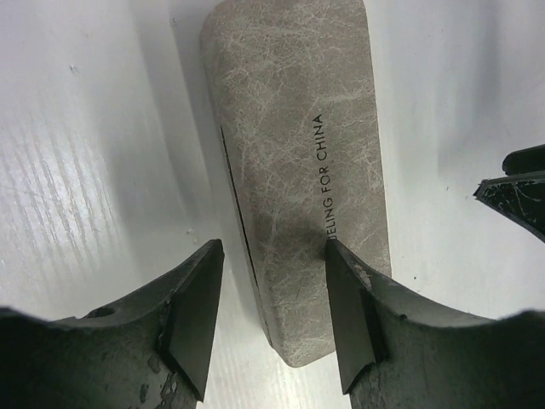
Compute the depth of the grey case at x=288, y=68 in camera coordinates.
In camera coordinates, the grey case at x=288, y=68 has a depth of 0.123 m.
How far must the arm move sideways so the gripper is aligned with the grey case at x=288, y=68?
Laterally, the grey case at x=288, y=68 lies away from the gripper tips by 0.007 m right.
